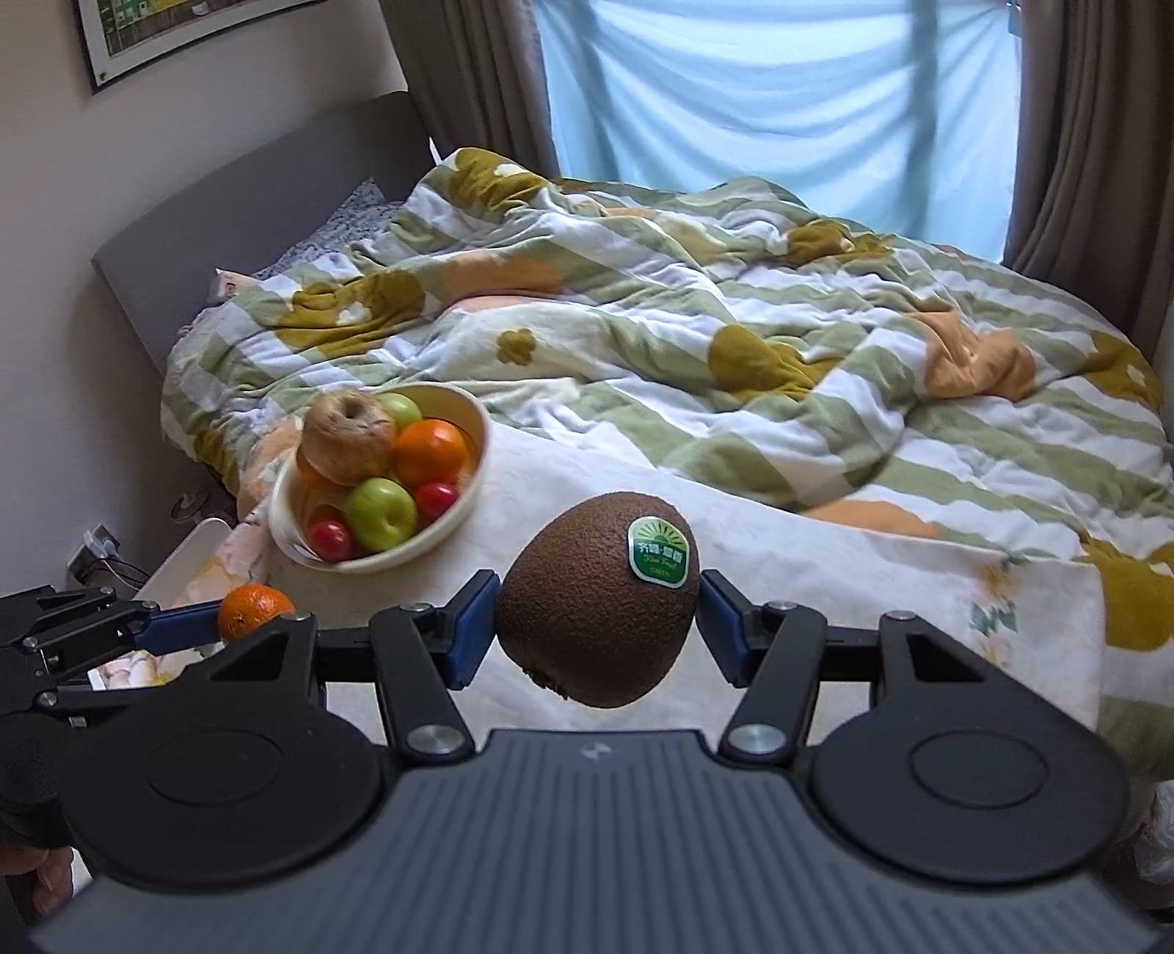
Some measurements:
Q: To pick up the brown kiwi, how wide is it across?
A: Approximately 4.3 cm
Q: Using depth, how far is the green sticker at pixel (658,548) from the bowl at pixel (446,402)?
A: Approximately 35.9 cm
Q: What's the camera depth reading for the bowl?
A: Approximately 44.7 cm
Q: Looking at this photo, what's the depth of the green sticker?
A: Approximately 12.1 cm
Q: What's the distance from my viewpoint to the small red fruit at pixel (328,538)?
A: Approximately 32.5 cm
